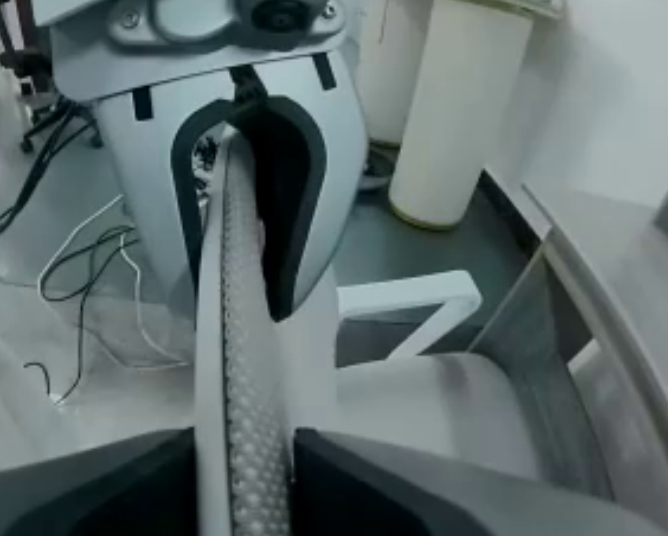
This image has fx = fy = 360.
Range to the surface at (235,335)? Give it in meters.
Around 0.108 m.
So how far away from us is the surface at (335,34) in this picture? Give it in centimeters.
11.7 cm from the camera.
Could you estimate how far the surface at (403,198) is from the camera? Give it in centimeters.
The surface at (403,198) sits about 123.0 cm away.
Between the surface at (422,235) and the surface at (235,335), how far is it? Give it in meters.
My estimate is 1.158 m.
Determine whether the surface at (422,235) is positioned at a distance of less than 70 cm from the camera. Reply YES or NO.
NO
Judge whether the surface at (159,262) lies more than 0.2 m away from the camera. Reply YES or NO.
NO
